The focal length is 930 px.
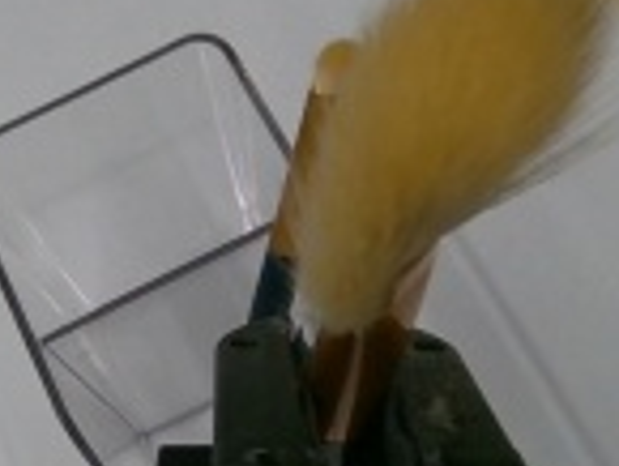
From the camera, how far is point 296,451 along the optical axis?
78mm

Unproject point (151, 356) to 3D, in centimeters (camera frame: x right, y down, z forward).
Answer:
(-4.7, 3.7, 26.9)

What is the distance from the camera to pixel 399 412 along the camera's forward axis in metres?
0.087

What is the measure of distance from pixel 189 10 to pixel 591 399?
179 mm

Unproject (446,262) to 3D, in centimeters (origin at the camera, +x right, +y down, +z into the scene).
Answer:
(4.0, 1.0, 28.5)

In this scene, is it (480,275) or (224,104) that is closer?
(480,275)

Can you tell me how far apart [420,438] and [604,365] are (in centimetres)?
20.5

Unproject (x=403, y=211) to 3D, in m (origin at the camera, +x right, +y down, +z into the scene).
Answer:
(0.008, -0.002, 0.082)

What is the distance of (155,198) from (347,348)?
0.687 feet

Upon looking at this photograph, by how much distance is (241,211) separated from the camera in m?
0.287

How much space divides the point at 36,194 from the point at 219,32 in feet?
0.269

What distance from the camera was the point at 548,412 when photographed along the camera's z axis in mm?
264

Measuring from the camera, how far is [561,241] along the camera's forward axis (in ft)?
0.938

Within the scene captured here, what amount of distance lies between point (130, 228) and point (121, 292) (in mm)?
21

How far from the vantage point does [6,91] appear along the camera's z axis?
1.013 feet

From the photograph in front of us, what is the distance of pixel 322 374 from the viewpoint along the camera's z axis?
3.59 inches

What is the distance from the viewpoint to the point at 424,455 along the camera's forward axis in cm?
7.7

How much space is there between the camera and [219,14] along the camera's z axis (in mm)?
318

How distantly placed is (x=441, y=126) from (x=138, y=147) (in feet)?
0.749
